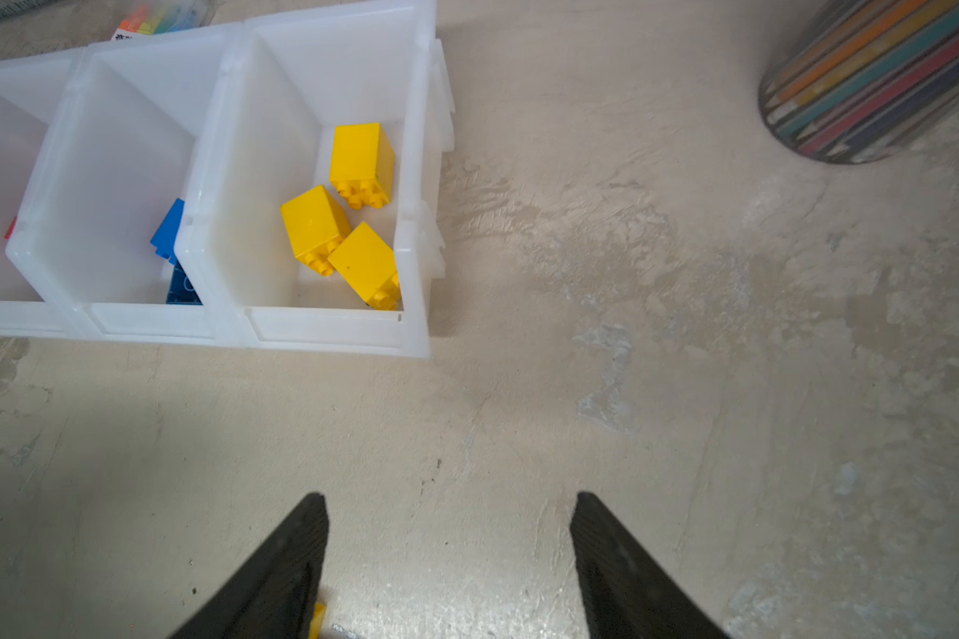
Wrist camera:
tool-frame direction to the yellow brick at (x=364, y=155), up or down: up
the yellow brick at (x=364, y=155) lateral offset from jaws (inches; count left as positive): +2.0
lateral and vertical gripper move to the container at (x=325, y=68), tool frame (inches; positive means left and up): +3.0, +4.5
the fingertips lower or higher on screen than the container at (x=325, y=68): lower
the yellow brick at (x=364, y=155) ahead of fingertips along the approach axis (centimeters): 19.1
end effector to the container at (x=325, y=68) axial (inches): 8.4
